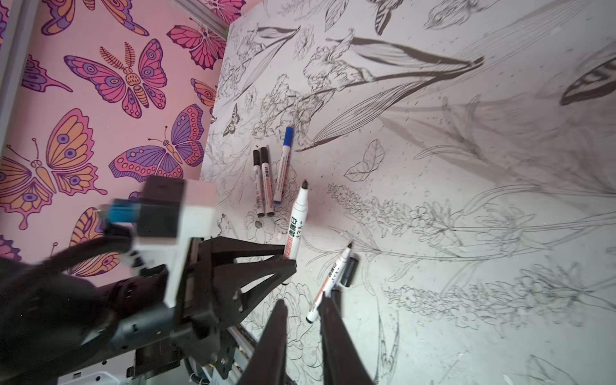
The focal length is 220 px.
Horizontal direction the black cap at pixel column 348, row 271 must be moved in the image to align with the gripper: left.
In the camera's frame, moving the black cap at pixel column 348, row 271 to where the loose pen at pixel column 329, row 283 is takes 2.3 centimetres left, 1.9 centimetres down and 1.3 centimetres forward.
